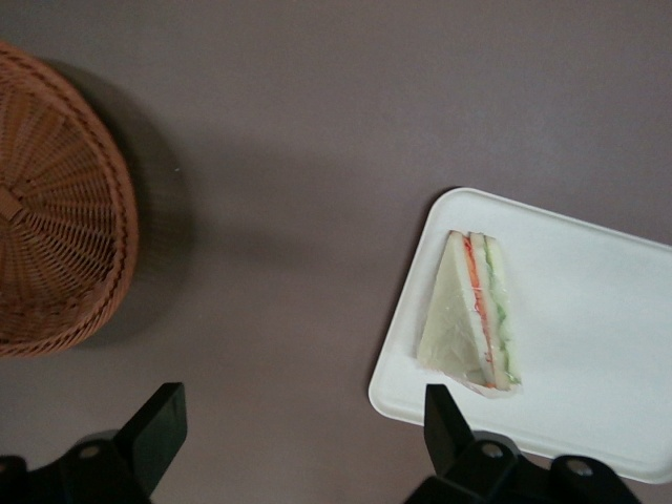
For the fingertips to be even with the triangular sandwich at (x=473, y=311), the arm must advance 19.0 centimeters.
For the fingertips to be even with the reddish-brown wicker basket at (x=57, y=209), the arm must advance 24.8 centimeters.
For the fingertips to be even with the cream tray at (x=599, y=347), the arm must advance 26.0 centimeters.
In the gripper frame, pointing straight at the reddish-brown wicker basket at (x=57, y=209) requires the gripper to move up.
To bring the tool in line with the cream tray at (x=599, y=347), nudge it right.
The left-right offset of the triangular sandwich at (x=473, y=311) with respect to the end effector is 13.1 centimeters right.
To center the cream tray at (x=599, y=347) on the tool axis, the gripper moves 29.4 centimeters right and 8.9 centimeters down.
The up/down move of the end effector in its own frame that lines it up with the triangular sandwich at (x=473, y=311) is 2.7 centimeters down.
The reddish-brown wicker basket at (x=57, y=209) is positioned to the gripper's left.
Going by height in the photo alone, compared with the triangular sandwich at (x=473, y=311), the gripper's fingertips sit lower.
